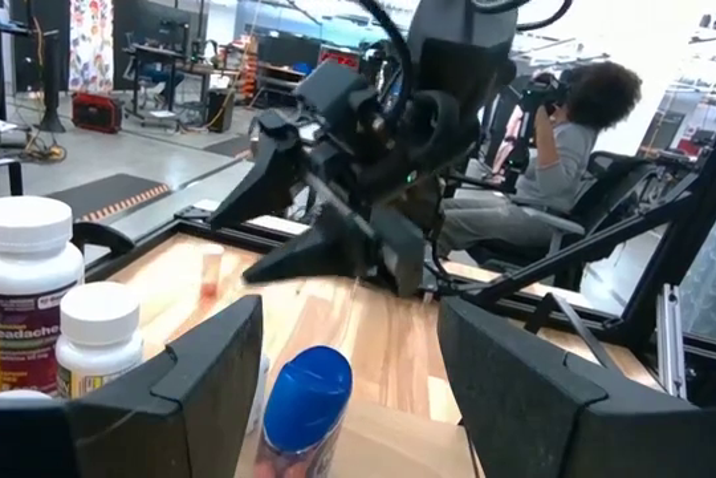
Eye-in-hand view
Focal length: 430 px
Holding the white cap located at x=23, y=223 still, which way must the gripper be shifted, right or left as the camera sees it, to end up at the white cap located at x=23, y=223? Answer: Left.
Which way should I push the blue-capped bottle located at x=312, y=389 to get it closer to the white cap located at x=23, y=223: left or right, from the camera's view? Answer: Left.
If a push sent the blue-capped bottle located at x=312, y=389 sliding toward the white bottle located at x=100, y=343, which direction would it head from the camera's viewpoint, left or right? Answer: Left.
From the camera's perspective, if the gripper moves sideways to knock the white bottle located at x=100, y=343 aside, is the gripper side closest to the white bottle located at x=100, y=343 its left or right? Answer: Left.
